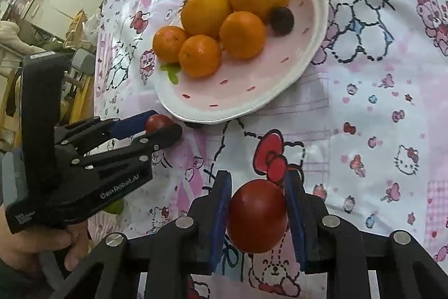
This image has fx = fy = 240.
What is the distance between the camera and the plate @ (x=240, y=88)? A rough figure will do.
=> 0.22 m
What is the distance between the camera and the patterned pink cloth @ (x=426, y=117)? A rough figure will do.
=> 0.13 m
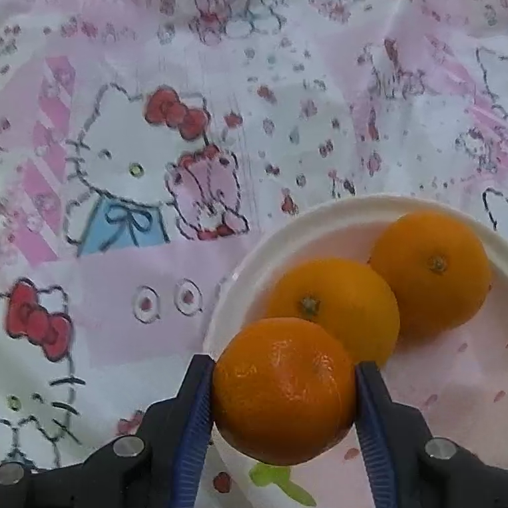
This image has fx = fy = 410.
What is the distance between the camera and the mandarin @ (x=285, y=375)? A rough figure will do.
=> 0.10 m
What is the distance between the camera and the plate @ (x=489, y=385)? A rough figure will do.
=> 0.20 m
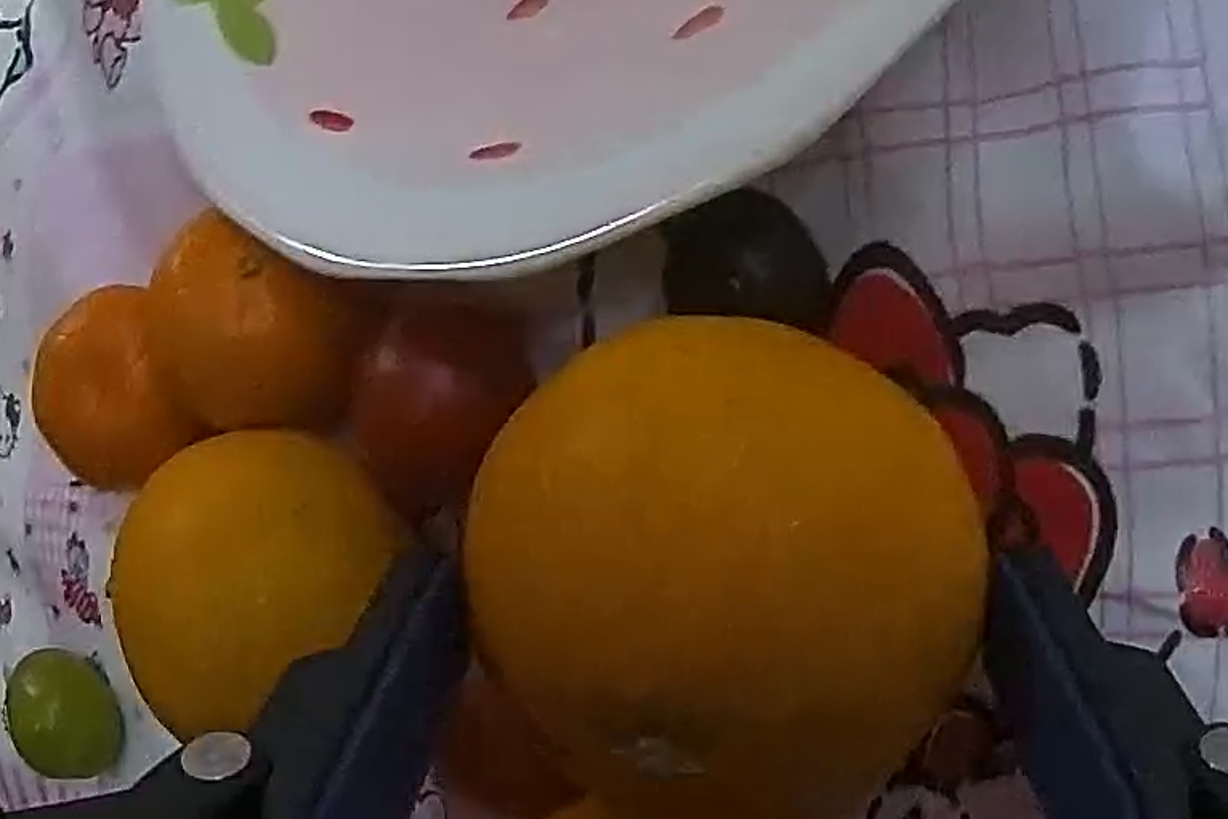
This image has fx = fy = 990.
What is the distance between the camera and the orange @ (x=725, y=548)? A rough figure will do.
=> 0.09 m
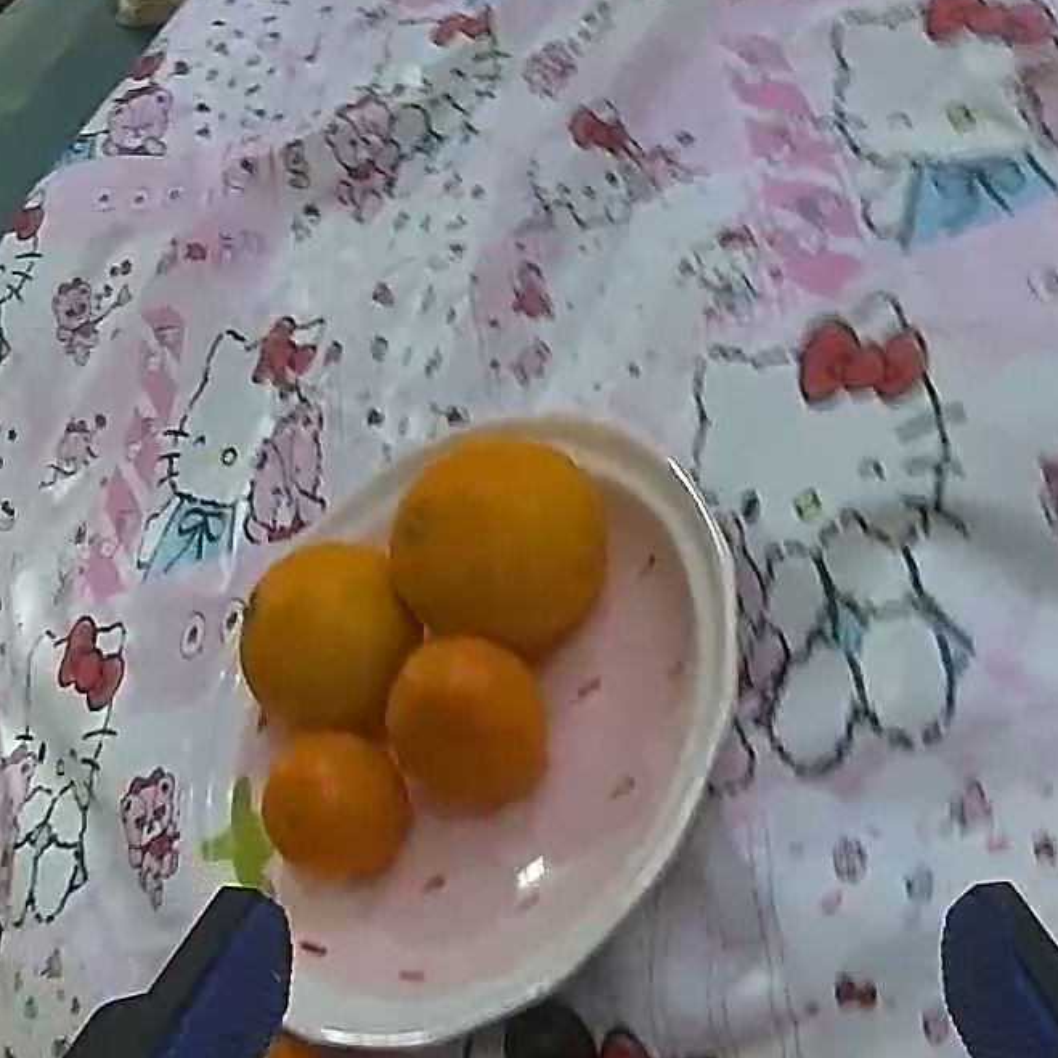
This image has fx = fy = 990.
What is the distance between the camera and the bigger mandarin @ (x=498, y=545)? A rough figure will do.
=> 0.26 m
